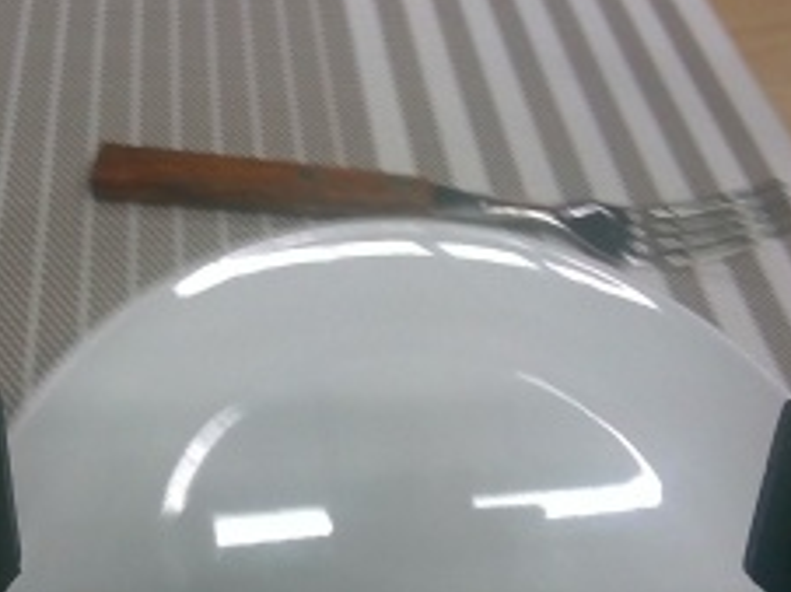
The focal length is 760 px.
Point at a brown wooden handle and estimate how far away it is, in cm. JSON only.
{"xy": [148, 176], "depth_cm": 22.0}
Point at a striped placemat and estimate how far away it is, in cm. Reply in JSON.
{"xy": [526, 89], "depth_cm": 26.6}
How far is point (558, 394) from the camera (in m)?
0.194
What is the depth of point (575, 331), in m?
0.197
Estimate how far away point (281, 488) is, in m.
0.176
